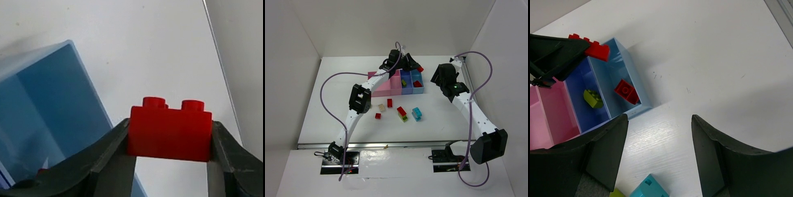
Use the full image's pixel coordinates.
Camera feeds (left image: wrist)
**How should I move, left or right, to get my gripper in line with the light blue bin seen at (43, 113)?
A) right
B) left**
B

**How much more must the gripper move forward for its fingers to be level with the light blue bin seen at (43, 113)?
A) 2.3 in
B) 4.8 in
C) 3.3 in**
A

